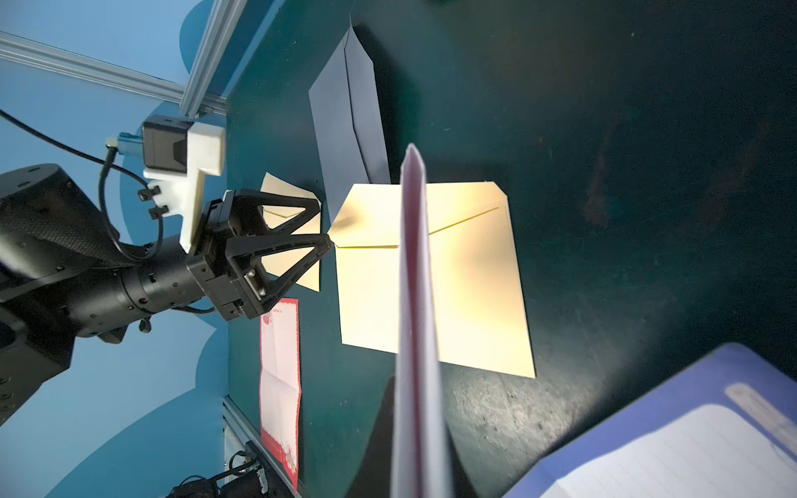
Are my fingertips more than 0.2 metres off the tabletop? No.
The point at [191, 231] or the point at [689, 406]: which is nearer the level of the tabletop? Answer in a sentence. The point at [689, 406] is lower.
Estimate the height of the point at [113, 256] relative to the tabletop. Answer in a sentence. It's 0.191 metres up.
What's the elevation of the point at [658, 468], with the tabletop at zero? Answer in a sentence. It's 0.021 metres up.
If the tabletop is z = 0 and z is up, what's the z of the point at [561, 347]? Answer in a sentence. Its height is 0.000 metres.
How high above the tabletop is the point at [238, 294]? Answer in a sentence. Its height is 0.119 metres.
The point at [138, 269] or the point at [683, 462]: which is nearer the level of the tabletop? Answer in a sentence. The point at [683, 462] is lower.
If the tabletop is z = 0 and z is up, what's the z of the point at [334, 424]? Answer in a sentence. It's 0.000 metres up.
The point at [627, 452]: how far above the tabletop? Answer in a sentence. It's 0.019 metres up.
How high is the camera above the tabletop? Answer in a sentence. It's 0.186 metres up.
